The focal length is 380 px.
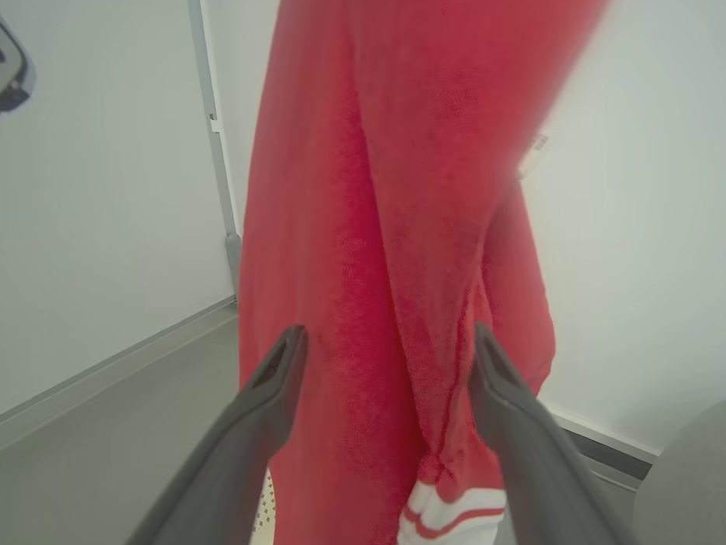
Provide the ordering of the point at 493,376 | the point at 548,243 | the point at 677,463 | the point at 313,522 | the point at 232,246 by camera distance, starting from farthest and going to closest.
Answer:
the point at 232,246
the point at 548,243
the point at 677,463
the point at 313,522
the point at 493,376

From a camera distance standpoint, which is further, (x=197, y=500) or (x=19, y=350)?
(x=19, y=350)

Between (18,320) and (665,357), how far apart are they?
3.596ft

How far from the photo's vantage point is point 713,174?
454mm

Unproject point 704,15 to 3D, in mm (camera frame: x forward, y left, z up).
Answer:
(412, -383, 289)

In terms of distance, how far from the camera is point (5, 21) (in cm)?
57.0

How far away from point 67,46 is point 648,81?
0.862 meters

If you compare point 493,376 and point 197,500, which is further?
point 493,376

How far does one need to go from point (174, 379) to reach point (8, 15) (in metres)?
0.710

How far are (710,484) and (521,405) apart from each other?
425 mm

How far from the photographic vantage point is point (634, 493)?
1.996 feet

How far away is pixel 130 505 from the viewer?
605 millimetres

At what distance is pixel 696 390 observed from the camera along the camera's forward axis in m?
0.549

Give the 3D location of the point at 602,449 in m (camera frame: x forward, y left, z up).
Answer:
(0.665, -0.448, -0.330)

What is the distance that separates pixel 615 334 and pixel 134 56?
974 mm

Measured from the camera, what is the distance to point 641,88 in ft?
1.539

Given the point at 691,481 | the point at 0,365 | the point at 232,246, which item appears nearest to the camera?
the point at 691,481

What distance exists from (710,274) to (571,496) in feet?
2.025

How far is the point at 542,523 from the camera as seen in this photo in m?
0.057

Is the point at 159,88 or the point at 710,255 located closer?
the point at 710,255

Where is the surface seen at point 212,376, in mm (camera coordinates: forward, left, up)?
(901, 357, -247)

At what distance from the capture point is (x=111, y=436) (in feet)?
2.427

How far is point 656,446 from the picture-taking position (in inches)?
24.20
